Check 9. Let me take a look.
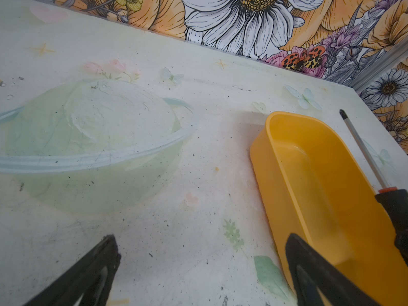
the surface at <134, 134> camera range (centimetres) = 23.7
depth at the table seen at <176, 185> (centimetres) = 22.2
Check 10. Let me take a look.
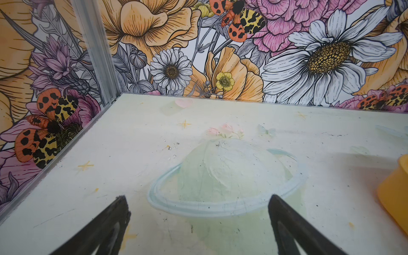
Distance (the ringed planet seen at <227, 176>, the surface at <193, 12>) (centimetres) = 36.5
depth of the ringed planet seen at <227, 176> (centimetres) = 23.9
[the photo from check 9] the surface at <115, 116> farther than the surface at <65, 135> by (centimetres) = 3.5
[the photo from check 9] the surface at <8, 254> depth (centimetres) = 14.4
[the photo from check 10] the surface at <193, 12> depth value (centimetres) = 35.5
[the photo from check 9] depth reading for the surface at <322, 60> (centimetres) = 56.8
